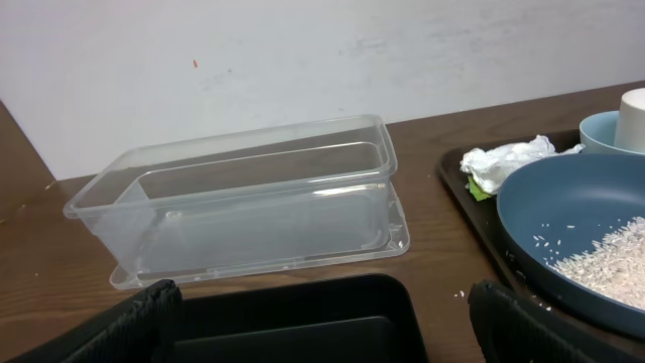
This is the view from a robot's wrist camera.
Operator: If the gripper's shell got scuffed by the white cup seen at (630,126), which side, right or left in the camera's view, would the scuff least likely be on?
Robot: left
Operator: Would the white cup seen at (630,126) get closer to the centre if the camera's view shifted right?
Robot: yes
